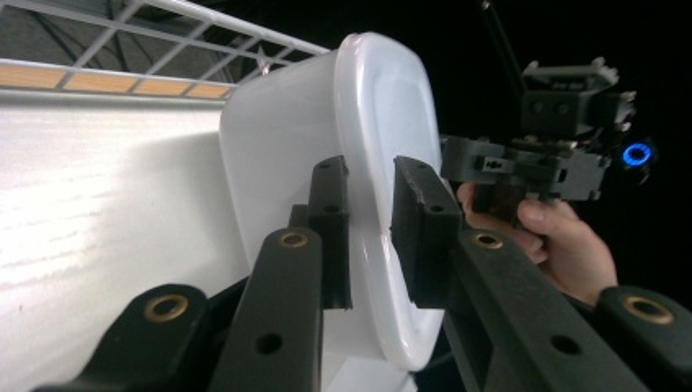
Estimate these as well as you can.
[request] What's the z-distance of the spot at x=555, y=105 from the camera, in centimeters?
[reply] Roughly 24.1 cm from the viewpoint.
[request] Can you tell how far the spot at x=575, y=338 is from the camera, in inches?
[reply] Somewhere near 1.9 in.
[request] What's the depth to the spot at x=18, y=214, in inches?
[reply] It's about 9.6 in away.
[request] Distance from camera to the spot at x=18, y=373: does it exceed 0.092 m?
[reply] yes
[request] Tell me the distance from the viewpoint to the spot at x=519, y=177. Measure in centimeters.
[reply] It's roughly 20.6 cm from the lens.
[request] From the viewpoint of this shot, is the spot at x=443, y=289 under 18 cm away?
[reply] yes
